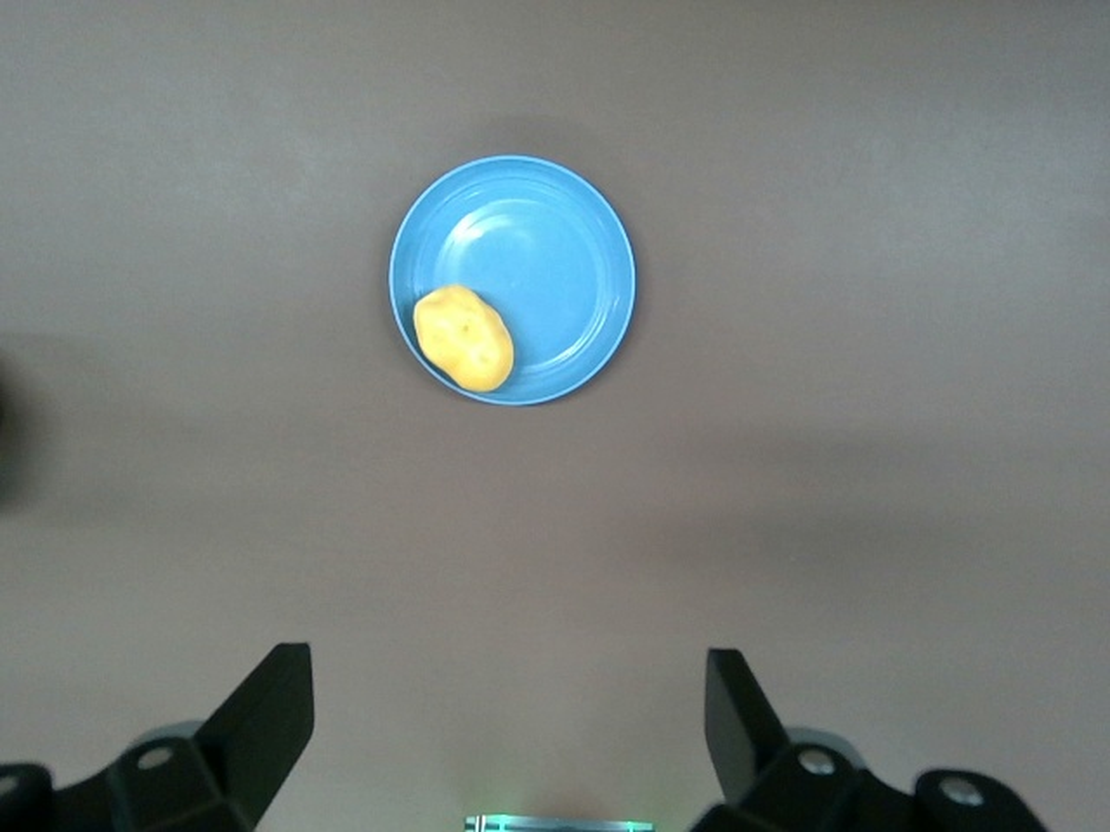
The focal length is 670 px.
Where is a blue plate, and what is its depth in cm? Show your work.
Pixel: (517, 229)
Edge pixels: (511, 156), (511, 404)
Span in pixels = 404 - 156 = 248 px
True span ≈ 20.1 cm
Distance = focal length * true span / span in pixels = 670 * 20.1 / 248 = 54.3 cm
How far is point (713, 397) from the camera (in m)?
0.592
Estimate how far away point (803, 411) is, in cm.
59.5
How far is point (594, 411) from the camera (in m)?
0.594
